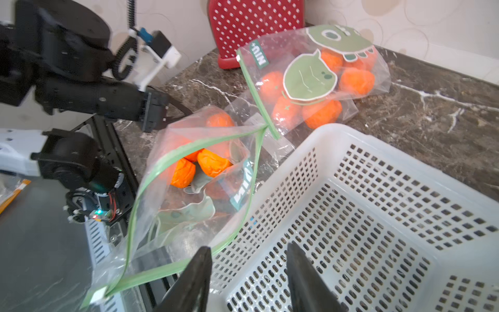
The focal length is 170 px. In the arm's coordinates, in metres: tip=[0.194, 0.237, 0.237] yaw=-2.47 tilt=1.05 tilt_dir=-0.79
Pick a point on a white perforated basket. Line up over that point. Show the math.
White perforated basket: pixel (405, 167)
Going straight down, the gripper lands at: (275, 269)
Gap right in the image ≈ 0.180 m
Gap up in the image ≈ 0.101 m
Image right, in the arm's axes = (cos(yaw), sin(yaw)) = (cos(-2.47), sin(-2.47)) = (-0.783, -0.622)
Image up, in the arm's axes = (-sin(yaw), cos(yaw)) = (0.622, -0.783)
Move = gap right × image right + gap up × image up = 0.180 × (-0.783, -0.622) + 0.101 × (0.622, -0.783) = (-0.078, -0.191) m
New position = tip + move = (0.194, 0.237) + (-0.078, -0.191) = (0.116, 0.046) m
Length of the move = √((-0.078)² + (-0.191)²) = 0.206 m
Lined up to begin with (within 0.02 m)? 0.206 ≥ 0.02, so no
